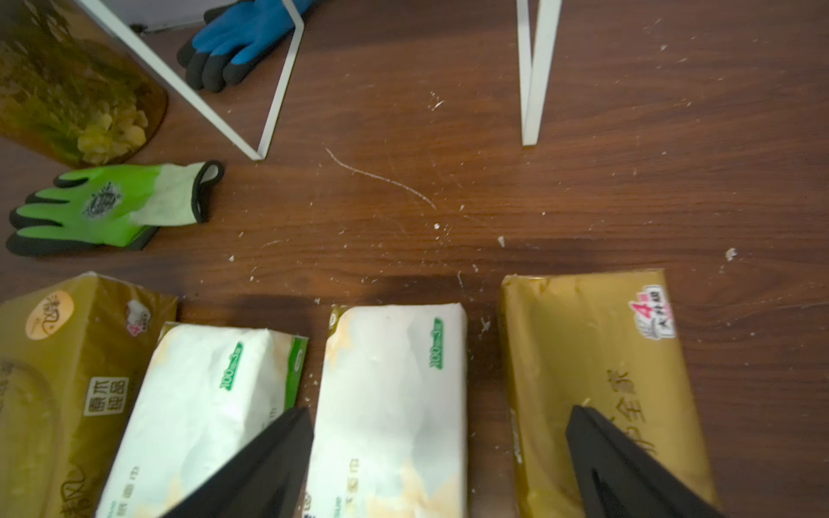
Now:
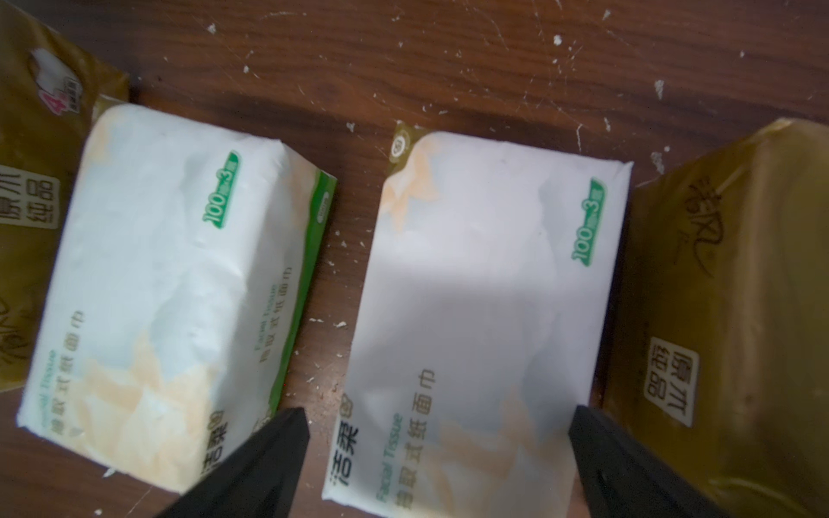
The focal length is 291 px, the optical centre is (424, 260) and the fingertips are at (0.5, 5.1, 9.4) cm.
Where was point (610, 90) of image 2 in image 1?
[473, 247]
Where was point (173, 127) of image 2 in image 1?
[206, 333]
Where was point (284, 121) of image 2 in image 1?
[275, 306]
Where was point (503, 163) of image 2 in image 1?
[387, 318]
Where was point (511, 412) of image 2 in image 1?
[407, 478]
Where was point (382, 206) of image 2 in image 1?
[325, 356]
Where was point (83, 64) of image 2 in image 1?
[153, 300]
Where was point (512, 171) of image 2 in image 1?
[392, 322]
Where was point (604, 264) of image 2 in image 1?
[452, 366]
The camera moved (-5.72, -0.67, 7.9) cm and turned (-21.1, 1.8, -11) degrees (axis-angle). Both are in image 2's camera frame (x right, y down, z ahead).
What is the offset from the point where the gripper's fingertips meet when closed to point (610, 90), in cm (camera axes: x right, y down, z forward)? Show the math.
Same point in image 1: (473, 247)
Lens distortion: small
Without the rotation = (473, 247) rotated by (21.1, -1.8, 11) degrees = (480, 144)
Shift in x = 480 - 610 = -130 px
Pixels from centre = 480 - 424 = 56 px
Depth = (focal length · move right - pixels from centre · move ahead) / shift = (291 · (-5.72) - 56 · 7.9) / (-130) = (-1664.52 - 442.4) / (-130) = -2106.92 / (-130) = 16.2 cm
Right of the camera ≈ 10.3 cm
Down from the camera ≈ -8.8 cm
Offset = (right, down, depth) - fingertips = (10.3, -8.8, 16.2) - (0.5, 5.1, 9.4) = (9.8, -13.9, 6.8) cm
Between the fingers? no
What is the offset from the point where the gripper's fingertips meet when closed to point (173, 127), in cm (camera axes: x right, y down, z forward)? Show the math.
Same point in image 1: (206, 333)
Lens distortion: small, but non-square pixels can throw off triangulation
Depth by eye ≈ 12.0 cm
Right of the camera ≈ -10.4 cm
Down from the camera ≈ -5.1 cm
Offset = (right, down, depth) - fingertips = (-10.4, -5.1, 12.0) - (0.5, 5.1, 9.4) = (-10.9, -10.2, 2.6) cm
Between the fingers? no
